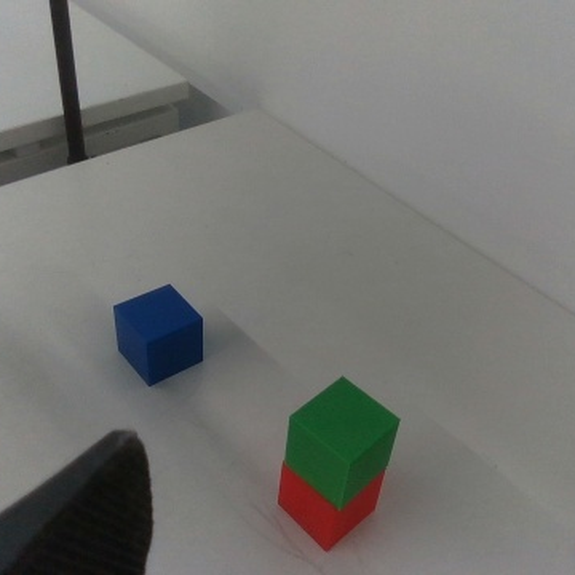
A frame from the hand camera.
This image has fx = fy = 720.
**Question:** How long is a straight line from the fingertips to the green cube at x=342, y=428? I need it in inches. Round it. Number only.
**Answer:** 13

